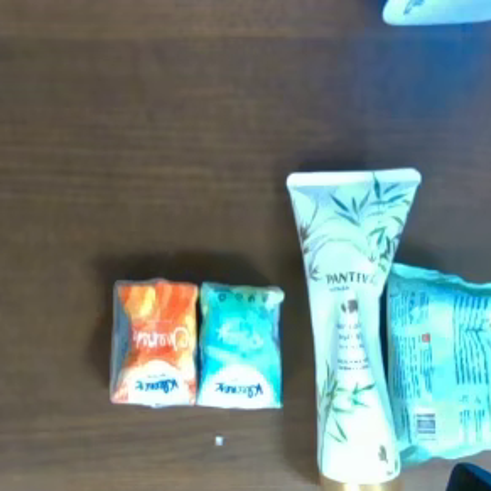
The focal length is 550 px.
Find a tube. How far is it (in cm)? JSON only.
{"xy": [350, 205], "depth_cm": 32.0}
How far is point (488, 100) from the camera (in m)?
0.356
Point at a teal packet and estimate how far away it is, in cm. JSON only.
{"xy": [240, 309], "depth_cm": 32.5}
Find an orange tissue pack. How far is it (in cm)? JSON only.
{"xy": [154, 326], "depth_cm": 32.7}
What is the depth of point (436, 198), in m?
0.358
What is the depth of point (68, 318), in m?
0.354
